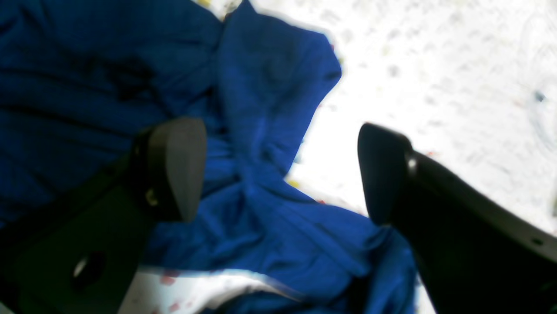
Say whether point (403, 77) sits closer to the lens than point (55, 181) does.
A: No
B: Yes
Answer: A: No
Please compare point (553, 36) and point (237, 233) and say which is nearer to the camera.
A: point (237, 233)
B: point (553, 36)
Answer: A: point (237, 233)
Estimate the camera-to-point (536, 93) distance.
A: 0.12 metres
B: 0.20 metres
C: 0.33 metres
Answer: C: 0.33 metres
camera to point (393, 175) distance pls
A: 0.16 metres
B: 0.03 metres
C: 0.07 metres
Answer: C: 0.07 metres
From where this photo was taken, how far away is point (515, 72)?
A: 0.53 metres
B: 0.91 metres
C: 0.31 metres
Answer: C: 0.31 metres
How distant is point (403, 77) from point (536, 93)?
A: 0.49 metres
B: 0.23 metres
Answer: B: 0.23 metres
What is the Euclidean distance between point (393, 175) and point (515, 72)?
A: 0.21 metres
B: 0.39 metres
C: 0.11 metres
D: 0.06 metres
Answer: B: 0.39 metres
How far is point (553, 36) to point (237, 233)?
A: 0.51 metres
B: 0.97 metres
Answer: A: 0.51 metres
